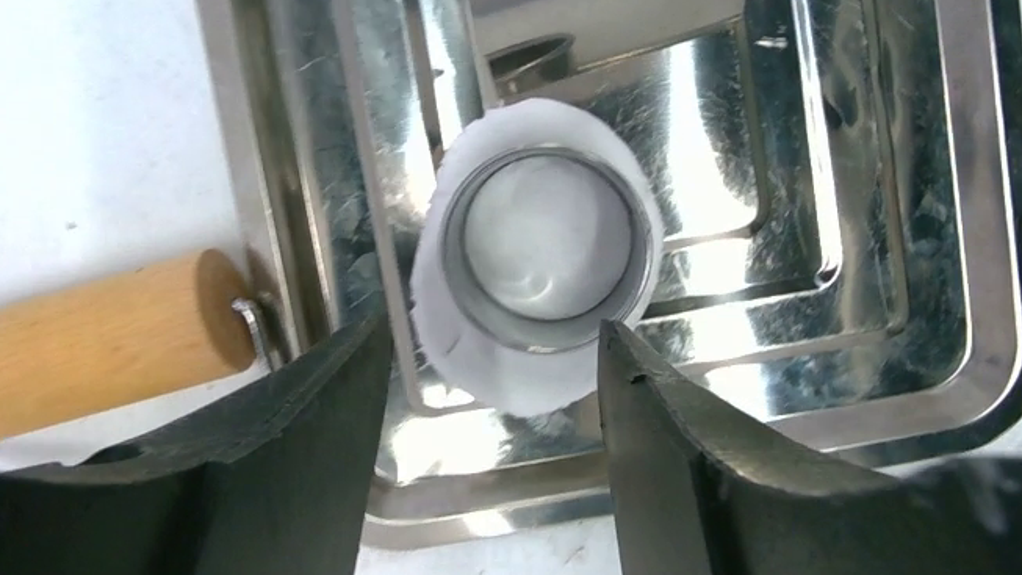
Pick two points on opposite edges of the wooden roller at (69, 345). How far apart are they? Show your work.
Physical size ≈ 3.7 cm
Edge pixels: (55, 293), (88, 412)
Size in the image = √((88 − 55)² + (412 − 293)²) = 123 px
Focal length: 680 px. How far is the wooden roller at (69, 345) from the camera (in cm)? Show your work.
Depth = focal length × physical size / size in the image = 680 × 3.7 / 123 = 20.5 cm
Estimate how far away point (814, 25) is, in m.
0.23
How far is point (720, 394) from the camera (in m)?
0.24
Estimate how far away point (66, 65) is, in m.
0.22
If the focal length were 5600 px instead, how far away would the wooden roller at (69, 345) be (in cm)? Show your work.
Depth = focal length × physical size / size in the image = 5600 × 3.7 / 123 = 168.5 cm
